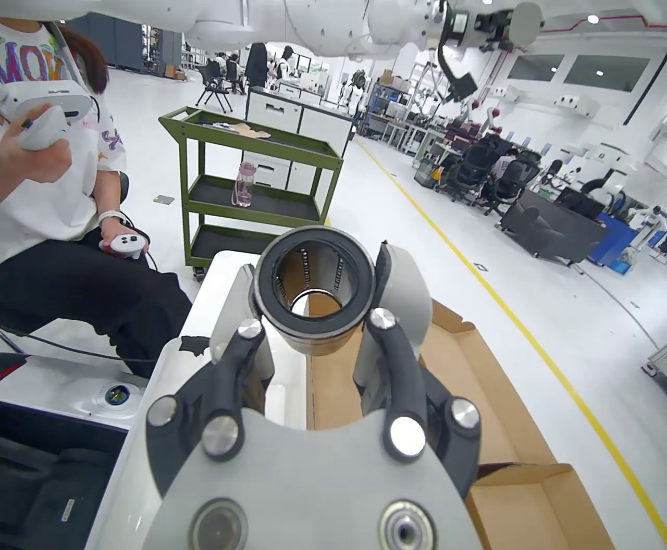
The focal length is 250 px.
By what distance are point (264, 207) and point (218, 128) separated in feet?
1.348

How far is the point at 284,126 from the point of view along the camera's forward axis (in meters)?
1.669

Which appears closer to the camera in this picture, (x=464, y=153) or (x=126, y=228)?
(x=126, y=228)

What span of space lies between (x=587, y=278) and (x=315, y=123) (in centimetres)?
350.1

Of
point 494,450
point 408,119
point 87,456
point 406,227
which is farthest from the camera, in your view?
point 408,119

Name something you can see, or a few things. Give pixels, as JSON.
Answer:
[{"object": "bearing", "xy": [312, 337]}]

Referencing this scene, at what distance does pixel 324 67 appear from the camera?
4790 millimetres

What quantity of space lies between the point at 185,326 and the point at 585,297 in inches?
133.43

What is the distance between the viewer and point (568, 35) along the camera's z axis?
3.948m

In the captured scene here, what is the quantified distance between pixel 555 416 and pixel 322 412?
4.873 ft

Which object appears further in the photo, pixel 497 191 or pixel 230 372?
pixel 497 191

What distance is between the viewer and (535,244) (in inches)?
107.15

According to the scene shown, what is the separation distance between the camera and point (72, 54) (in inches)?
17.85

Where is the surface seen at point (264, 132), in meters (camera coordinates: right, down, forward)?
(-0.292, -0.629, 1.196)

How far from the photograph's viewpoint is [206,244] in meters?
1.366

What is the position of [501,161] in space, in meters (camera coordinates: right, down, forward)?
(2.599, -1.497, 3.540)

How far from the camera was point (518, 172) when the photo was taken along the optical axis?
340.1 cm

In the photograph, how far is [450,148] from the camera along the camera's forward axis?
381.6 centimetres
